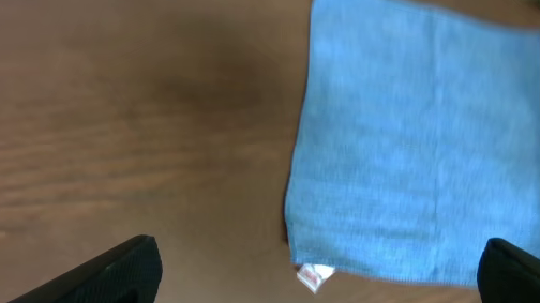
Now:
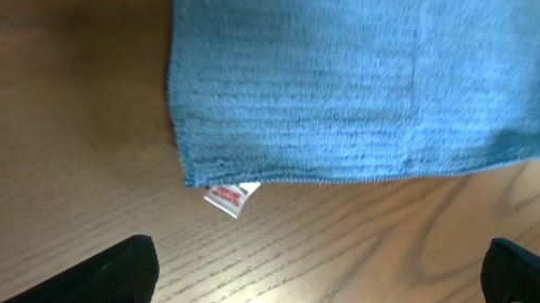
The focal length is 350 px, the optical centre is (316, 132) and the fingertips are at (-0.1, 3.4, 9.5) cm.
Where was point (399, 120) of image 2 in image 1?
[426, 238]
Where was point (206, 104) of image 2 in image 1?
[304, 215]
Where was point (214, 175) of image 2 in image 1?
[307, 257]
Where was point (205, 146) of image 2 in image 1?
[303, 240]
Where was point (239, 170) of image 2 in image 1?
[321, 256]
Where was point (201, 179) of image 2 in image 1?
[300, 258]
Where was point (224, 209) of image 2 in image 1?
[307, 284]
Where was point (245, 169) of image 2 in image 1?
[325, 256]
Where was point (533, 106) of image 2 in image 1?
[535, 238]
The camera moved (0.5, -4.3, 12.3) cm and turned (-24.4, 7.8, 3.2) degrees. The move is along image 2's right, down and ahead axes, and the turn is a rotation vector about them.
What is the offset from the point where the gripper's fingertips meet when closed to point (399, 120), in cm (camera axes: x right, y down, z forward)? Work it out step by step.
Same point in image 1: (426, 238)
Lens distortion: small
Corrected for the turn = (426, 238) rotated by (24.4, -7.8, -3.2) degrees = (374, 80)
Parallax in y = 80 − 120 = -40 px
Pixels from centre = 80 − 132 = -52 px
Depth = (focal length × move down − pixels from centre × move ahead) ÷ parallax = (350 × (-4.3) − (-52) × 12.3) ÷ (-40) = (-1505 − (-639.6)) ÷ (-40) = -865.4 ÷ (-40) = 21.6 cm
Right of the camera = (x − centre x) × depth ÷ focal length = (399 − 316) × 21.6 ÷ 350 = 5.1 cm
Down from the camera = (y − centre y) × depth ÷ focal length = (120 − 132) × 21.6 ÷ 350 = -0.7 cm
From the fingertips = (right, down, depth) − fingertips = (5.1, -0.7, 21.6) − (-0.1, 3.4, 9.5) = (5.2, -4.1, 12.1) cm
Between the fingers? no
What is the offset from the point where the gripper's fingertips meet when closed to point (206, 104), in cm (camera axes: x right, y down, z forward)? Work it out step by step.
Same point in image 1: (304, 215)
Lens distortion: small
Corrected for the turn = (304, 215) rotated by (24.4, -7.8, -3.2) degrees = (256, 65)
Parallax in x = 256 − 206 = 50 px
Pixels from centre = 256 − 316 = -60 px
Depth = (focal length × move right − pixels from centre × move ahead) ÷ parallax = (350 × 0.5 − (-60) × 12.3) ÷ 50 = (175 − (-738)) ÷ 50 = 913 ÷ 50 = 18.3 cm
Right of the camera = (x − centre x) × depth ÷ focal length = (206 − 316) × 18.3 ÷ 350 = -5.8 cm
Down from the camera = (y − centre y) × depth ÷ focal length = (104 − 132) × 18.3 ÷ 350 = -1.5 cm
From the fingertips = (right, down, depth) − fingertips = (-5.8, -1.5, 18.3) − (-0.1, 3.4, 9.5) = (-5.7, -4.9, 8.8) cm
Between the fingers? no
